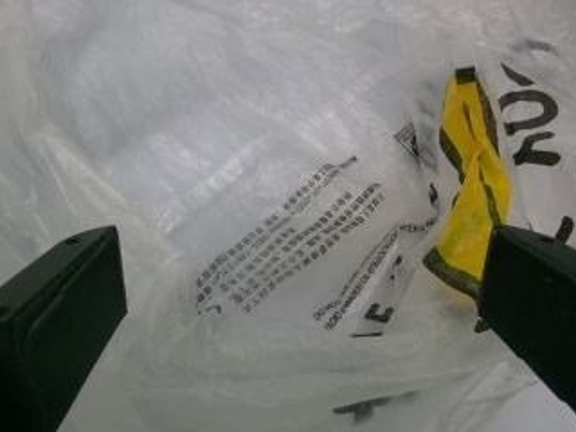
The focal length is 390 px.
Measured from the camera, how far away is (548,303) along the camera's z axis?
7.4 centimetres

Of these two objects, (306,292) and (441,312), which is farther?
(306,292)

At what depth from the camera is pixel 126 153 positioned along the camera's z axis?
0.166 metres

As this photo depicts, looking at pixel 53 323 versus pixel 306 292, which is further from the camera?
pixel 306 292

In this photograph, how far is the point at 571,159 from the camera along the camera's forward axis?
0.161 metres

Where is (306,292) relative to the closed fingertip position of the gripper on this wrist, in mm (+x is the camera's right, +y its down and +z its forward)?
(5, 23, 43)

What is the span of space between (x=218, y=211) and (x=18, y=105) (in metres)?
0.095

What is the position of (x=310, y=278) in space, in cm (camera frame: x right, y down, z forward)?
(0.8, 2.4, 15.5)

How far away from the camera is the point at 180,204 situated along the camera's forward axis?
0.533ft

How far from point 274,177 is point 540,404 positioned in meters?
0.156

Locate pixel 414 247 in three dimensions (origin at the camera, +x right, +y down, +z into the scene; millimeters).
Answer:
(55, 14, 173)

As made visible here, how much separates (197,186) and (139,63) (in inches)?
2.79

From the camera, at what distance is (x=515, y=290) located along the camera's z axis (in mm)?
81

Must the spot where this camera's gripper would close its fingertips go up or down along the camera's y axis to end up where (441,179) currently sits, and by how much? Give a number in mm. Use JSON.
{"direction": "up", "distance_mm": 25}

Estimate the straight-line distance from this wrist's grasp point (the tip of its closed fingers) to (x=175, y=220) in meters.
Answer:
0.067

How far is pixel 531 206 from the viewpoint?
0.159 metres

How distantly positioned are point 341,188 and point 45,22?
0.157 meters

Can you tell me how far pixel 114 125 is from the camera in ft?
0.556

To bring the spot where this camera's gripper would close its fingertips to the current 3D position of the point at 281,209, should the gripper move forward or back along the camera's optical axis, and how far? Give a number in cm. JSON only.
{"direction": "forward", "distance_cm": 5.1}

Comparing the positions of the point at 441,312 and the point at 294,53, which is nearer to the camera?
the point at 441,312

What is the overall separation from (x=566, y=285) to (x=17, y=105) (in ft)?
0.630

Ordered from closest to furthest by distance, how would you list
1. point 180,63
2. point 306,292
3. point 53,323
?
point 53,323
point 306,292
point 180,63

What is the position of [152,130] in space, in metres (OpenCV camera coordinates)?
(-0.062, -0.039, 0.174)

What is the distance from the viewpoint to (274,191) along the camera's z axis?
0.171 m

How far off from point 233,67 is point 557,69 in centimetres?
15.2

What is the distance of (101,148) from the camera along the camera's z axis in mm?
164

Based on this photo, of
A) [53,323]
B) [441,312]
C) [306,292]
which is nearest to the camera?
[53,323]
